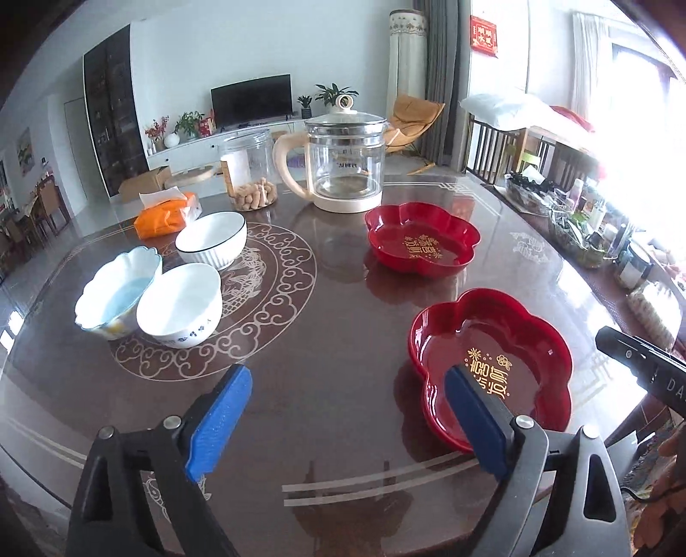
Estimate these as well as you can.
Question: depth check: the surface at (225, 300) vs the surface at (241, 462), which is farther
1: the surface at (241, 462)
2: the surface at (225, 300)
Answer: 2

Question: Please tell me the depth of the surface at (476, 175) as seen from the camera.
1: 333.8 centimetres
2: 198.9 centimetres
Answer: 2

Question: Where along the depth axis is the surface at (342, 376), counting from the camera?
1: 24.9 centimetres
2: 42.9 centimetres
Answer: 1

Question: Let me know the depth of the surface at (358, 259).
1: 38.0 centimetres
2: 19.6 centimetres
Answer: 1

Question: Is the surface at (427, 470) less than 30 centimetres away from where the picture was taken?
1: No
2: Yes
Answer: 2

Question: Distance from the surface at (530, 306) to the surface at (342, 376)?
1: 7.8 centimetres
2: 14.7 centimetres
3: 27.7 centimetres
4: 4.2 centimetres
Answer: 3

